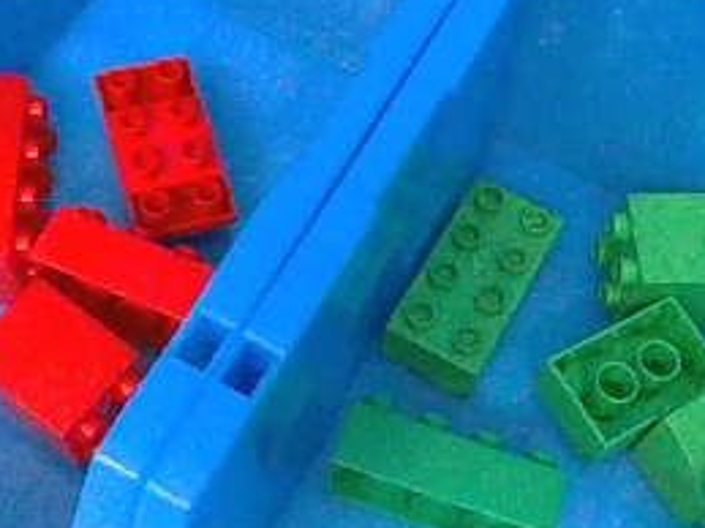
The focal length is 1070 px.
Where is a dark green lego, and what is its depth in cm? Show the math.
Position in the image: (488, 496)
Edges: (338, 441), (557, 514)
Span in pixels = sqrt((557 - 338)^2 + (514 - 441)^2) = 231 px
Real span ≈ 6.3 cm
Distance = focal length * real span / span in pixels = 1070 * 6.3 / 231 = 29.2 cm
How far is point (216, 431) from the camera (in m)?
0.208
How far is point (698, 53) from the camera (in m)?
0.297
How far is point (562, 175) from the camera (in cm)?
36.4
